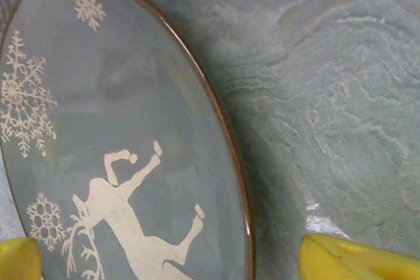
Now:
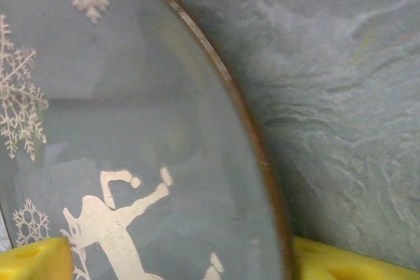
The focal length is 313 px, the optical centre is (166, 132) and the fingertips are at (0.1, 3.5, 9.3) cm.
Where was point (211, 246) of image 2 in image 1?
[195, 198]
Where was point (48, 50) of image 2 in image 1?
[56, 57]
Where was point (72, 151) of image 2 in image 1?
[78, 142]
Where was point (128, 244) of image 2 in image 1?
[130, 214]
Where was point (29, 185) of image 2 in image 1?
[42, 179]
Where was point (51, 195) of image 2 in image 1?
[62, 185]
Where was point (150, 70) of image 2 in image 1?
[139, 63]
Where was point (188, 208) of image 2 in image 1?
[175, 171]
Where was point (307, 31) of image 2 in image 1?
[249, 22]
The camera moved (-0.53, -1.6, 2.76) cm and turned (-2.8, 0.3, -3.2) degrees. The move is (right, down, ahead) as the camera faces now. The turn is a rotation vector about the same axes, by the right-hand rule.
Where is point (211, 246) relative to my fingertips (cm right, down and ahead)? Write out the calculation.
Match in image 1: (195, 198)
Lens distortion: small
Without the rotation = (195, 198) rotated by (2.8, -0.3, 3.2) degrees = (190, 184)
Parallax in y = 184 - 246 = -62 px
Pixels from centre = 184 - 132 = 52 px
Depth = (focal length * move down - pixels from centre * move ahead) / parallax = (313 * (-1.6) - 52 * 2.76) / (-62) = (-500.8 - 143.52) / (-62) = -644.32 / (-62) = 10.4 cm
Right of the camera = (x - centre x) * depth / focal length = (211 - 166) * 10.4 / 313 = 1.5 cm
Down from the camera = (y - centre y) * depth / focal length = (246 - 132) * 10.4 / 313 = 3.8 cm
Offset = (right, down, depth) - fingertips = (1.5, 3.8, 10.4) - (0.1, 3.5, 9.3) = (1.4, 0.3, 1.1) cm
Between the fingers? maybe
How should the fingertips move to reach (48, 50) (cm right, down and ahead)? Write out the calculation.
Match in image 1: (56, 57)
Lens distortion: small
Without the rotation = (56, 57) rotated by (2.8, -0.3, 3.2) degrees = (58, 34)
Parallax in y = 34 - 50 = -16 px
Pixels from centre = 34 - 132 = -98 px
Depth = (focal length * move down - pixels from centre * move ahead) / parallax = (313 * (-1.6) - (-98) * 2.76) / (-16) = (-500.8 - (-270.48)) / (-16) = -230.32 / (-16) = 14.4 cm
Right of the camera = (x - centre x) * depth / focal length = (48 - 166) * 14.4 / 313 = -5.4 cm
Down from the camera = (y - centre y) * depth / focal length = (50 - 132) * 14.4 / 313 = -3.8 cm
Offset = (right, down, depth) - fingertips = (-5.4, -3.8, 14.4) - (0.1, 3.5, 9.3) = (-5.5, -7.3, 5.1) cm
Between the fingers? no
